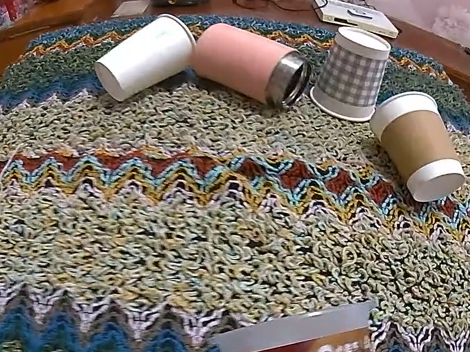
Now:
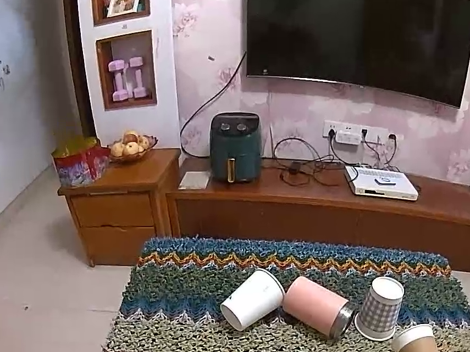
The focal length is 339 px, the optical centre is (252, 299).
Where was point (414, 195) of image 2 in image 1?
[394, 33]
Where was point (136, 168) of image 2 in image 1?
[62, 3]
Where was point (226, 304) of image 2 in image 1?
[99, 59]
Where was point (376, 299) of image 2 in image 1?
[344, 48]
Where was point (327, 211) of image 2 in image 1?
hidden
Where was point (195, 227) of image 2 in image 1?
hidden
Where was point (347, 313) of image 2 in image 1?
[293, 64]
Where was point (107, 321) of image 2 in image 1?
hidden
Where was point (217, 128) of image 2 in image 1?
out of view
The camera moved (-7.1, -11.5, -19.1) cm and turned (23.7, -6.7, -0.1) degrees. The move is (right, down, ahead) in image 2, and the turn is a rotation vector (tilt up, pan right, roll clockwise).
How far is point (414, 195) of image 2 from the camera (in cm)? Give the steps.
Match in image 1: (394, 33)
Lens distortion: too large to triangulate
Depth ≈ 140.1 cm
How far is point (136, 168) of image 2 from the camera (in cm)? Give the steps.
Match in image 1: (62, 3)
Lens distortion: too large to triangulate
Depth ≈ 136.1 cm
